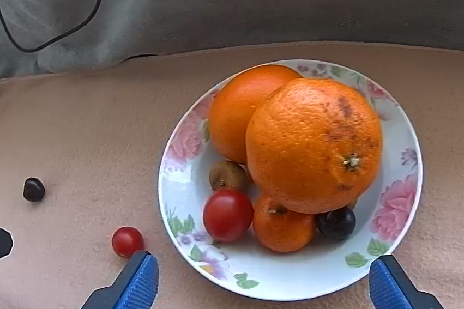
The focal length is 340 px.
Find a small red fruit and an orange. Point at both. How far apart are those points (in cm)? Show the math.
Small red fruit: pixel (227, 215), depth ≈ 20.4 cm
Orange: pixel (236, 102), depth ≈ 21.0 cm
Offset across the image ≈ 7.1 cm
Depth offset = 21.0 − 20.4 = 0.6 cm
Straight-line distance = √(offset across the image² + depth offset²) = √(7.1² + 0.6²) = 7.1 cm
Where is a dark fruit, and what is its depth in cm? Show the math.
Pixel: (336, 225)
Opposite edges: (318, 230), (355, 220)
Size in the image = √((355 − 318)² + (230 − 220)²) = 38 px
Actual size ≈ 2.3 cm
Depth = focal length × actual size ÷ size in the image = 340 × 2.3 ÷ 38 = 20.6 cm
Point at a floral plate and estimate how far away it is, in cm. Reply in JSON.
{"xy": [242, 267], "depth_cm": 20.1}
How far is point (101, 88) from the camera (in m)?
0.344
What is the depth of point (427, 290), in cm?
18.5
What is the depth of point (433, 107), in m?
0.241
